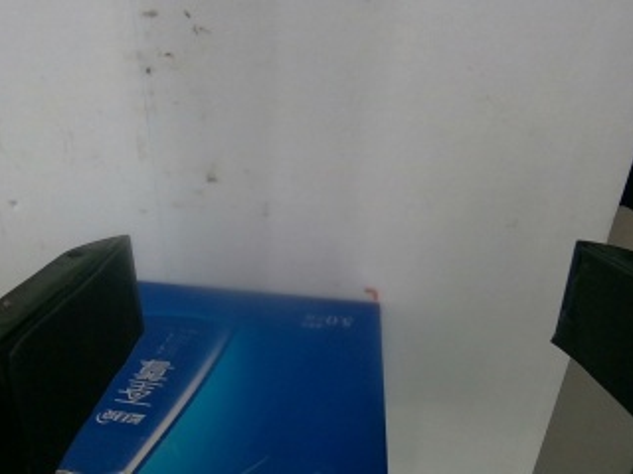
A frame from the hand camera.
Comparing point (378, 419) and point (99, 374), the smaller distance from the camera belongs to point (99, 374).
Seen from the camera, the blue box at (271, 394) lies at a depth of 21.8 centimeters.
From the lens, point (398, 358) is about 32.6 centimeters away.
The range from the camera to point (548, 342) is 31.0 centimeters.
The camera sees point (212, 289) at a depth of 31.4 centimeters.
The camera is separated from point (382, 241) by 29.0 centimeters.
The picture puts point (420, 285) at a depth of 30.0 centimeters.
